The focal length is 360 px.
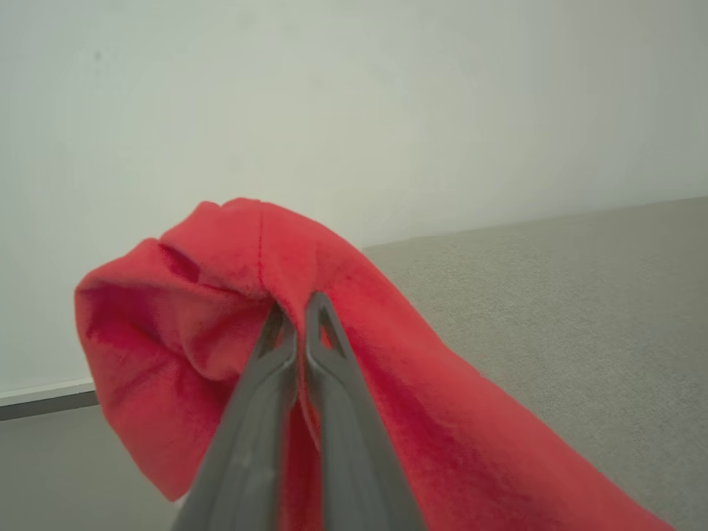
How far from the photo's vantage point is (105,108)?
44.3 cm

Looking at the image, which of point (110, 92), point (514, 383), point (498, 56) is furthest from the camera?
point (498, 56)

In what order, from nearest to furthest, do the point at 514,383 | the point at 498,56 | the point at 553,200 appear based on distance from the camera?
the point at 514,383 → the point at 498,56 → the point at 553,200

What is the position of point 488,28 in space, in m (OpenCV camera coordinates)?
(0.184, -0.327, 0.532)

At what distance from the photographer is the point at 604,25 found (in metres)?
0.57

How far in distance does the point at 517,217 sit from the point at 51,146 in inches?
29.18

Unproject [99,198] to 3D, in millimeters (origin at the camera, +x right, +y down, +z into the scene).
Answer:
(-366, -99, 486)

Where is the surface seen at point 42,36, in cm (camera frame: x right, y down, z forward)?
(-36.8, -27.4, 39.2)

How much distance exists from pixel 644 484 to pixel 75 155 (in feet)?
2.15

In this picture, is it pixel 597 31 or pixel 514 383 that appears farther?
pixel 597 31

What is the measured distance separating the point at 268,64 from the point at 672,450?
21.51 inches

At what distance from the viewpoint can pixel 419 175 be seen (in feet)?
1.99

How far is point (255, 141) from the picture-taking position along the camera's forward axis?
0.52m

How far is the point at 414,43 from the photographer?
20.35 inches

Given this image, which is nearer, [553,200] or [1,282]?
[1,282]

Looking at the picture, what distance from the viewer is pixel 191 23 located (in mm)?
434

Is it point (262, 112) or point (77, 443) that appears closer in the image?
point (262, 112)

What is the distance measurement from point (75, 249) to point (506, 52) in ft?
2.30

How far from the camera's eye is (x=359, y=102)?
1.743ft

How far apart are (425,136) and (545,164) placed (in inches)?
9.12

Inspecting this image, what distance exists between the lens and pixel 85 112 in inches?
17.23

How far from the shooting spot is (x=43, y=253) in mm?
494

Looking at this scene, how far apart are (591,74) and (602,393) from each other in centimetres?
55.3
